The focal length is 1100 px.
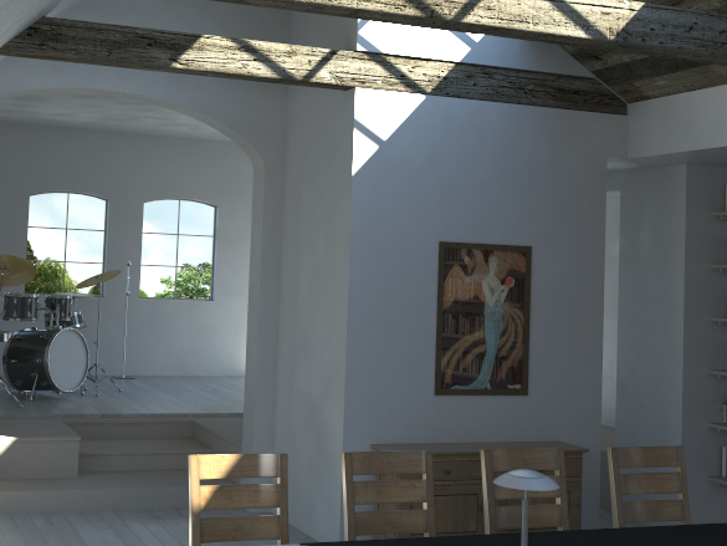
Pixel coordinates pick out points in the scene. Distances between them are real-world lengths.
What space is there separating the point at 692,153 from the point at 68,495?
511 centimetres

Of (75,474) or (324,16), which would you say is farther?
(75,474)

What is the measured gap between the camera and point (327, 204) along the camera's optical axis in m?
7.73

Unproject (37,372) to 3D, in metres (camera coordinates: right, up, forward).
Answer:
(-3.13, -0.96, 10.44)

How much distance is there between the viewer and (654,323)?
29.0 feet

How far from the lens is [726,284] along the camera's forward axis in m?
8.70

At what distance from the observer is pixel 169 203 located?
44.3ft

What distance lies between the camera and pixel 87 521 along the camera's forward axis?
784cm

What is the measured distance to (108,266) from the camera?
42.9ft

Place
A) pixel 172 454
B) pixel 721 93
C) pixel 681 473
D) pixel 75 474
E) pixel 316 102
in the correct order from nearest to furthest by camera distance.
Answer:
pixel 681 473 → pixel 721 93 → pixel 316 102 → pixel 75 474 → pixel 172 454

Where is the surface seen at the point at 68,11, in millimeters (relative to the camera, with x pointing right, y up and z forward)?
(-2125, 1885, 7728)

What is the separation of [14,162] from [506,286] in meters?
7.07

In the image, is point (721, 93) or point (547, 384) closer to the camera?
point (721, 93)

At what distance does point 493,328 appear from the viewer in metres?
7.84

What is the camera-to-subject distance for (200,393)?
38.3 ft

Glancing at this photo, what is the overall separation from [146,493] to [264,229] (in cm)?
219

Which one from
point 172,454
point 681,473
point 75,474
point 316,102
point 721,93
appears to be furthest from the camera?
point 172,454

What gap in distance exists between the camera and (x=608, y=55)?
7828 mm

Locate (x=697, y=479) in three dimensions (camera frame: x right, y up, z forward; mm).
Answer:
(2476, -1528, 8599)

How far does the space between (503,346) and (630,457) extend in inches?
80.1

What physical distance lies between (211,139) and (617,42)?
8.40m

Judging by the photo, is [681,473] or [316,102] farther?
[316,102]

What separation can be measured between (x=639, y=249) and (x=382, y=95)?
9.07ft
